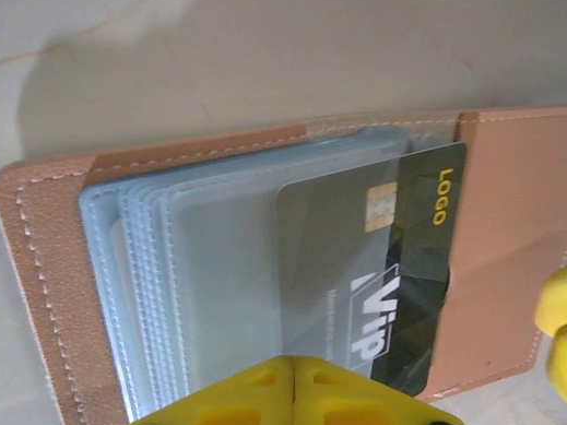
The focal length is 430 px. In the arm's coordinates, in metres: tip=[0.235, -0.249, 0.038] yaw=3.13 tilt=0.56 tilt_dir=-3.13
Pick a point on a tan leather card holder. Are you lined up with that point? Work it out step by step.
Tan leather card holder: pixel (535, 160)
Spot straight below the gripper: (276, 356)
Offset right in the image ≈ 0.087 m
Offset up in the image ≈ 0.033 m
Image right, in the arm's axes = (cos(yaw), sin(yaw)) = (cos(3.13), sin(3.13)) = (-1.000, 0.012)
Image up, in the arm's axes = (-sin(yaw), cos(yaw)) = (-0.012, -1.000)
Move = offset right × image right + offset up × image up = 0.087 × (-1.000, 0.012) + 0.033 × (-0.012, -1.000) = (-0.087, -0.032) m
New position = tip + move = (0.235, -0.249) + (-0.087, -0.032) = (0.148, -0.281) m
Distance to move = √((-0.087)² + (-0.032)²) = 0.093 m
Lined up (within 0.02 m)? 0.093 ≥ 0.02, so no
